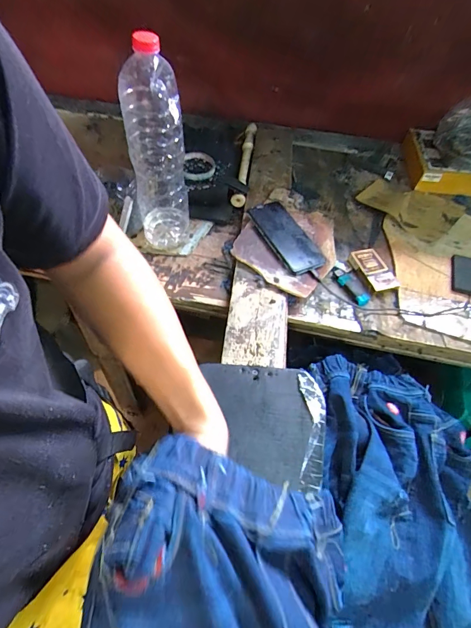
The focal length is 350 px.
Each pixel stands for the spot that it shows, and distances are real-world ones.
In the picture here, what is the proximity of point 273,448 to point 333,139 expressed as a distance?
2.698ft

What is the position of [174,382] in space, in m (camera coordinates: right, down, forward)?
(-0.065, 0.072, 0.374)

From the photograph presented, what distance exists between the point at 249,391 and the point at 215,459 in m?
0.158

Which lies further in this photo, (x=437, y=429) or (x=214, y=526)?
(x=437, y=429)

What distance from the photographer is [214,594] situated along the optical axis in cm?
29.2

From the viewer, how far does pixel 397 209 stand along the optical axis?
773 mm

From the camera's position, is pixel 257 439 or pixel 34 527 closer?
pixel 34 527

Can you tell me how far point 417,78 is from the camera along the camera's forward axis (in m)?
0.835

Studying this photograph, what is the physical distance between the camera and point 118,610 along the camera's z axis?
28.9 centimetres

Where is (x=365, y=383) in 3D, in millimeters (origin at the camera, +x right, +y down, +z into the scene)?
(218, 116, 591)

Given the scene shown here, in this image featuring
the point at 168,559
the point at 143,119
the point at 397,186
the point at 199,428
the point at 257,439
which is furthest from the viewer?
the point at 397,186

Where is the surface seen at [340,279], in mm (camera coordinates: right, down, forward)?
(191, -62, 643)

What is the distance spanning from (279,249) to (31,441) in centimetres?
47.9

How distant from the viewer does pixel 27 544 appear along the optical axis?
0.303m

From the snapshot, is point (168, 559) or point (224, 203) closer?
point (168, 559)

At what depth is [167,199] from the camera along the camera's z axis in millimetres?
613

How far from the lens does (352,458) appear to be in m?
0.498

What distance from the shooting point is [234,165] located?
808 mm

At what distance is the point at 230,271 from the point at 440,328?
377 mm

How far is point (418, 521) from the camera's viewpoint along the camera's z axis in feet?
1.697

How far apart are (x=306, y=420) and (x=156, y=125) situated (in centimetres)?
45.8

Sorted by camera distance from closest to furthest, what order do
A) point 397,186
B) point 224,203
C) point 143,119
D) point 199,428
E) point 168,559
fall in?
point 168,559 → point 199,428 → point 143,119 → point 224,203 → point 397,186

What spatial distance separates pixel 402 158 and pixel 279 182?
368 mm
